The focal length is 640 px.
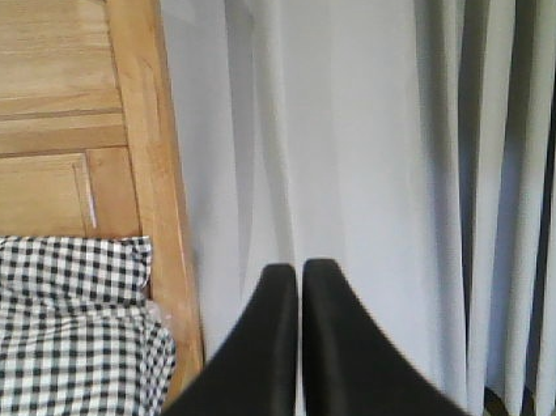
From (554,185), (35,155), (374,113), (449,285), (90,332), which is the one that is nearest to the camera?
(90,332)

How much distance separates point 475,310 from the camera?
129.5 centimetres

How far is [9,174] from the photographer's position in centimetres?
99.0

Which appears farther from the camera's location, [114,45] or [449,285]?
[449,285]

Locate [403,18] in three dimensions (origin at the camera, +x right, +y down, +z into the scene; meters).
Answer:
(0.199, -0.298, 0.999)

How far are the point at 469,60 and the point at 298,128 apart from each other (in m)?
0.35

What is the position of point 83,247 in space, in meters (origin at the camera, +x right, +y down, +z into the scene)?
(-0.294, 0.059, 1.005)

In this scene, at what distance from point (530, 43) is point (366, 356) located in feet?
3.81

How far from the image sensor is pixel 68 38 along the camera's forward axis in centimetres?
91.3

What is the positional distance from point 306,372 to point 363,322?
1.8cm

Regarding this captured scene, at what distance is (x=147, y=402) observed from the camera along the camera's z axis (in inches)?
33.76

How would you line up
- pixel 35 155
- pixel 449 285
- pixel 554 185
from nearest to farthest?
pixel 35 155 < pixel 554 185 < pixel 449 285

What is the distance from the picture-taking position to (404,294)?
44.93 inches

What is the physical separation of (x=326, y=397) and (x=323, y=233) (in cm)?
102.1

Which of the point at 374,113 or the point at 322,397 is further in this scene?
the point at 374,113

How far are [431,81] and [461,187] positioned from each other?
217 millimetres

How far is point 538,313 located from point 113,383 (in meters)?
0.88

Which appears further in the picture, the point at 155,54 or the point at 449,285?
the point at 449,285

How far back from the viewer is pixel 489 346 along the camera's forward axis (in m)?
1.39

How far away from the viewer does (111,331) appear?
0.89m

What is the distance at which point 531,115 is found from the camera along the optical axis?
1150 millimetres

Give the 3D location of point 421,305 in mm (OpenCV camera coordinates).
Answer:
(251, 168, 1146)

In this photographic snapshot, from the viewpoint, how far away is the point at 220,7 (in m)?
1.02
